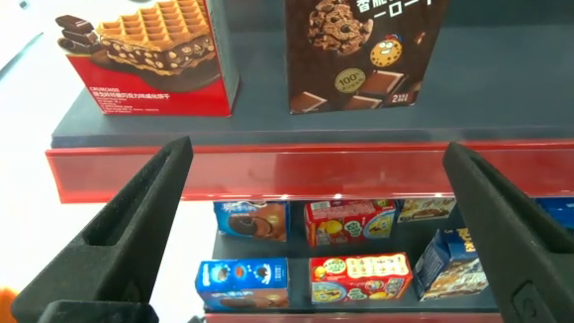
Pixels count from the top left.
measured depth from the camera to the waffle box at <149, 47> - 19 centimeters
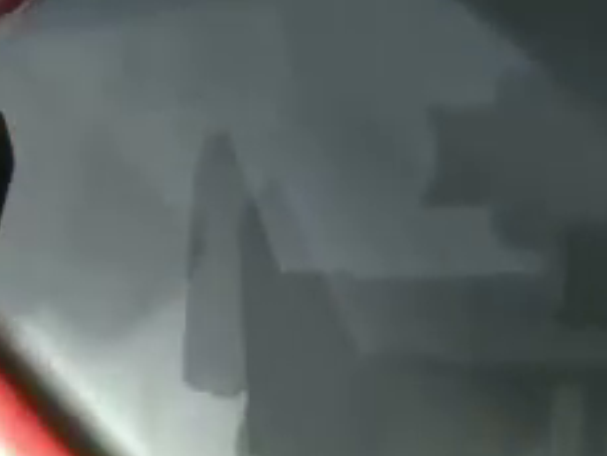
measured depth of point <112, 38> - 23 centimeters
